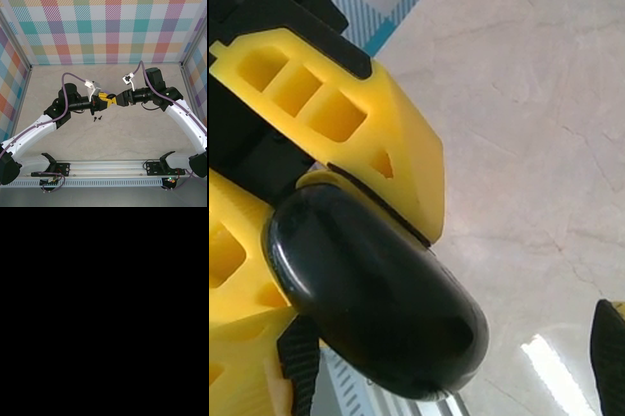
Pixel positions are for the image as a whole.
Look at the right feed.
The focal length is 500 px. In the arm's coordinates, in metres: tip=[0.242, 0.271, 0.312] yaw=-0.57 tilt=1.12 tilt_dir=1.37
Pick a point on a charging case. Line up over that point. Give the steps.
Charging case: pixel (375, 292)
Where the gripper would land: (454, 329)
Gap right in the image ≈ 0.000 m
Gap up in the image ≈ 0.004 m
Image right, in the arm's axes = (cos(yaw), sin(yaw)) = (cos(-0.57), sin(-0.57)) = (0.842, -0.540)
Image up, in the arm's axes = (-sin(yaw), cos(yaw)) = (0.540, 0.842)
Move = gap right × image right + gap up × image up = 0.000 × (0.842, -0.540) + 0.004 × (0.540, 0.842) = (0.002, 0.003) m
Goal = tip + move = (0.242, 0.271) + (0.002, 0.003) = (0.244, 0.274) m
Distance to move = √(0.002² + 0.003²) = 0.004 m
Already lined up (within 0.02 m)? 0.004 < 0.02, so yes
